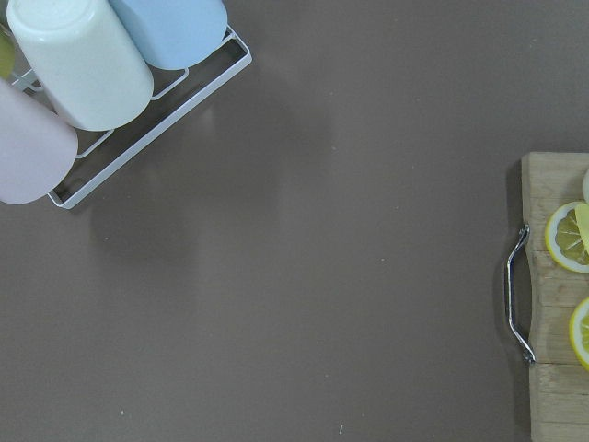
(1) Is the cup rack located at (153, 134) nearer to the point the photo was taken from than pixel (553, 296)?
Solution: No.
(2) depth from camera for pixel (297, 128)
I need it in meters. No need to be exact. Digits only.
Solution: 0.40
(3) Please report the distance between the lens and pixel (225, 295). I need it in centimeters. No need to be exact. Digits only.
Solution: 38
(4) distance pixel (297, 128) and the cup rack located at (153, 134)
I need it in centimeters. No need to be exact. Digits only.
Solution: 14
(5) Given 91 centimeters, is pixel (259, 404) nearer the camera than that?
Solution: Yes.
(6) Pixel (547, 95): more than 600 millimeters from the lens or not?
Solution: No.
